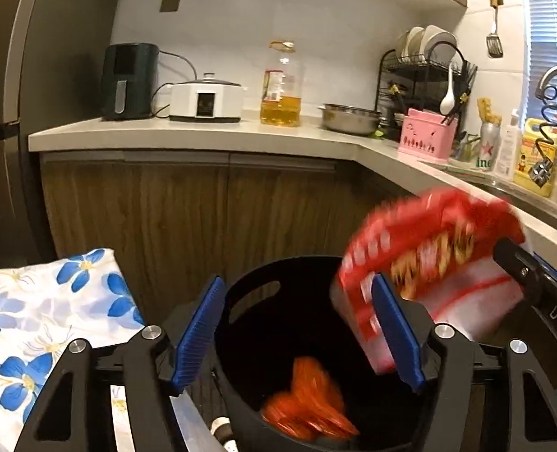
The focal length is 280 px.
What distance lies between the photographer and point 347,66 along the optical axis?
112.0 centimetres

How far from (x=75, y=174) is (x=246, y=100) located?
77.6 centimetres

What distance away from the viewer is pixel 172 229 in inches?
29.18

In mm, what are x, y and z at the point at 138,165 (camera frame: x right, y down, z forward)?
(-374, -154, 651)

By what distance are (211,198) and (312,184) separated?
28.1 centimetres

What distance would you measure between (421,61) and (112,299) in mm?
1187

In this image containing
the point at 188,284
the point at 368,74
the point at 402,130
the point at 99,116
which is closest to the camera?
the point at 402,130

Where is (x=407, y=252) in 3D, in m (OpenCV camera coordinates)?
(0.076, 0.017, 0.150)

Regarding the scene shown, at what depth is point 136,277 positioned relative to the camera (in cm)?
78.7

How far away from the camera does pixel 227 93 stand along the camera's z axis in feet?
2.765

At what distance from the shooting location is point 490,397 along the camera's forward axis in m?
0.052

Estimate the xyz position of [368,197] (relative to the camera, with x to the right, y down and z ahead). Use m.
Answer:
(0.234, -0.074, 0.687)

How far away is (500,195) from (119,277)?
3.067 ft

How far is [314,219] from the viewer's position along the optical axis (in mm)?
800

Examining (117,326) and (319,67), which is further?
(319,67)

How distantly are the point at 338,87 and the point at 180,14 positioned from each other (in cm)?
82.9

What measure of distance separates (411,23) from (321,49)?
1.849 ft

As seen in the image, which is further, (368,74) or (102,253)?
(368,74)

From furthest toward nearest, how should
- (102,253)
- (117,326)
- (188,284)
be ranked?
(188,284) → (102,253) → (117,326)

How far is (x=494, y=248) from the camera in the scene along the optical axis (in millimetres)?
133

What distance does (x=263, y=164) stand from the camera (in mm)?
708

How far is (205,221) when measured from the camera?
747 mm

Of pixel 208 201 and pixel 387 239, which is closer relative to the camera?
pixel 387 239
